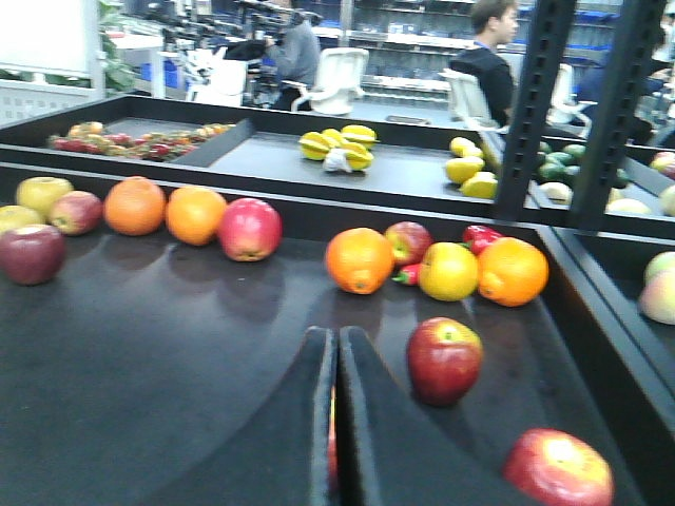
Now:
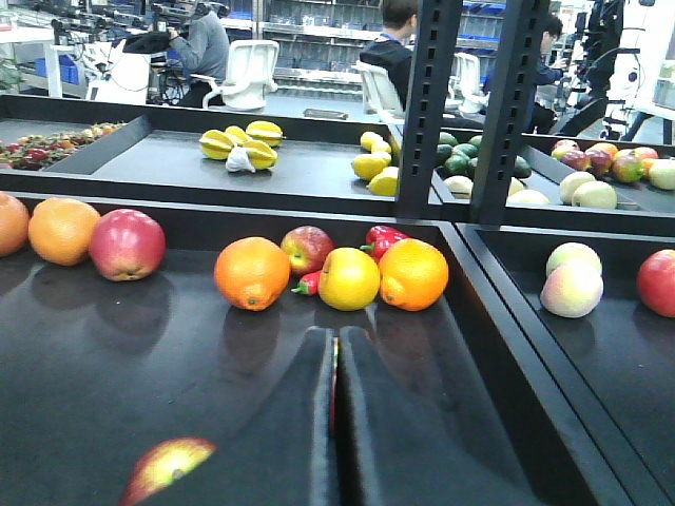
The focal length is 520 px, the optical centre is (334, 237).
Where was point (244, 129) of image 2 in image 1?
[339, 132]
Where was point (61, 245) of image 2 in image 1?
[194, 227]
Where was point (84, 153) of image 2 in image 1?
[202, 149]
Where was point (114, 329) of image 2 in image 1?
[241, 300]
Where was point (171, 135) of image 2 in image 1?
[272, 136]
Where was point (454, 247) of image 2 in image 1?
[552, 249]
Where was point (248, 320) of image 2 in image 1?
[354, 303]
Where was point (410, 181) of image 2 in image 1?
[511, 184]
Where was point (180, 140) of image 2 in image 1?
[280, 141]
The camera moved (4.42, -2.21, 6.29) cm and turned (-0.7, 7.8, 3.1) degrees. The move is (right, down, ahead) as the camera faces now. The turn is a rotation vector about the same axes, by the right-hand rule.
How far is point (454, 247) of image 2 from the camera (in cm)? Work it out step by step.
Match in image 1: (552, 249)
Lens distortion: small
Corrected for the turn = (552, 249) rotated by (0.7, -7.8, -3.1) degrees = (473, 233)
Shift in x = 473 - 454 = 19 px
Pixels from centre = 473 - 334 = 139 px
Depth = (focal length * move right - pixels from centre * move ahead) / shift = (520 * 4.42 - 139 * 6.29) / 19 = (2298.4 - 874.31) / 19 = 1424.09 / 19 = 75.0 cm
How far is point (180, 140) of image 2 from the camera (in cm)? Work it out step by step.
Match in image 1: (280, 141)
Lens distortion: small
Corrected for the turn = (280, 141) rotated by (0.7, -7.8, -3.1) degrees = (201, 137)
Shift in x = 201 - 180 = 21 px
Pixels from centre = 201 - 334 = -133 px
Depth = (focal length * move right - pixels from centre * move ahead) / shift = (520 * 4.42 - (-133) * 6.29) / 21 = (2298.4 - (-836.57)) / 21 = 3134.97 / 21 = 149.3 cm
